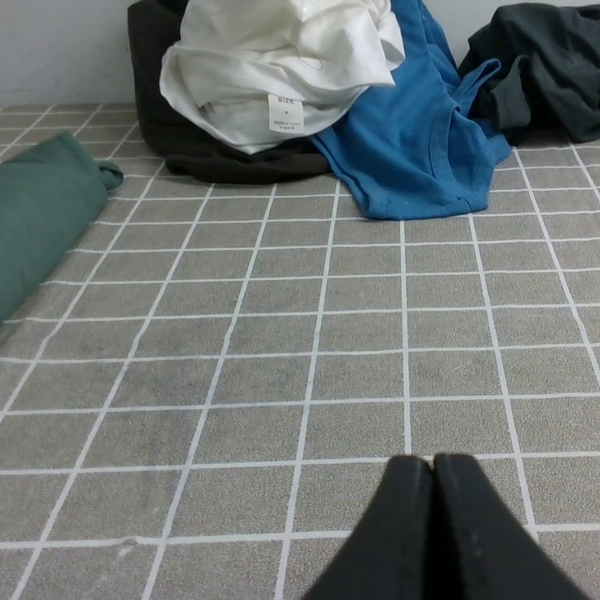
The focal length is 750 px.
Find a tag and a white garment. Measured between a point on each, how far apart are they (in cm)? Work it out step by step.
Tag: at (286, 109), depth ≈ 59.0 cm
White garment: at (304, 51), depth ≈ 60.3 cm
Offset across the image ≈ 5.1 cm
Depth offset = 60.3 − 59.0 = 1.3 cm
Straight-line distance = √(offset across the image² + depth offset²) = √(5.1² + 1.3²) = 5.3 cm
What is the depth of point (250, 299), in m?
0.465
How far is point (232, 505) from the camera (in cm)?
32.5
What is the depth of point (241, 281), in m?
0.483
